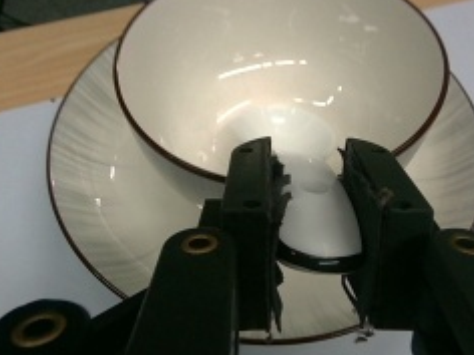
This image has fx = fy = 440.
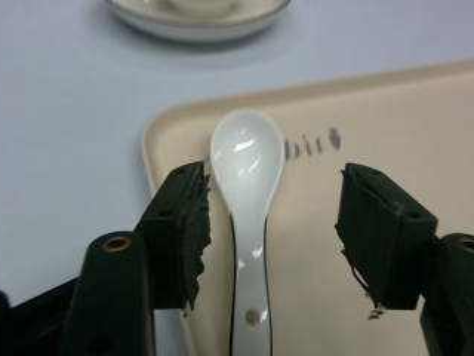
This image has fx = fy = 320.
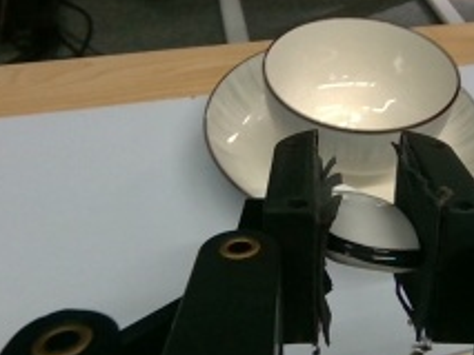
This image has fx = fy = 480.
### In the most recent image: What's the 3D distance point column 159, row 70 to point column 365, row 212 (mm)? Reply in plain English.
It comes to 364mm.

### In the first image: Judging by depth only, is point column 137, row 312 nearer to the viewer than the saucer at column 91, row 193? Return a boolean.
True

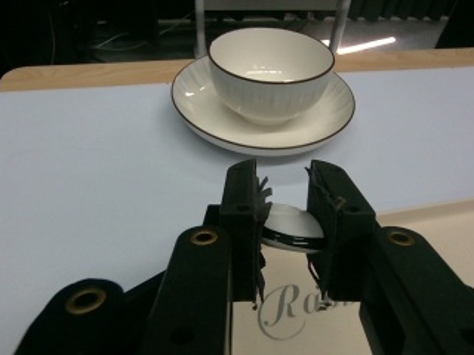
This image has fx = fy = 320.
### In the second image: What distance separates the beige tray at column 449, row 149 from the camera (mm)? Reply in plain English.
The beige tray at column 449, row 149 sits about 222mm away.

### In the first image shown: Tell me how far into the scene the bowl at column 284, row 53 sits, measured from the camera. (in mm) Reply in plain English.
Roughly 196mm.

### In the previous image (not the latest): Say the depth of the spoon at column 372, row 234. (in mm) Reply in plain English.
I'd say 91mm.

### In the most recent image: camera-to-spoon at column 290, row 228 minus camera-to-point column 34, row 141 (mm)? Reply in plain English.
Depth difference is -213mm.

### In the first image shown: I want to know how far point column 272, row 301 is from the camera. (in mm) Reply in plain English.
Maybe 87mm.

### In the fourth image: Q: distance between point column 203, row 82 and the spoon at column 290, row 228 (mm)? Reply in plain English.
287mm

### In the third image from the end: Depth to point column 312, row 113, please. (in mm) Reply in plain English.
About 234mm.

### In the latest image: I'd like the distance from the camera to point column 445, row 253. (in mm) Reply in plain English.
Maybe 230mm.

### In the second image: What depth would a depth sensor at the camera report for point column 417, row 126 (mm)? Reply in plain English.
234mm or so.

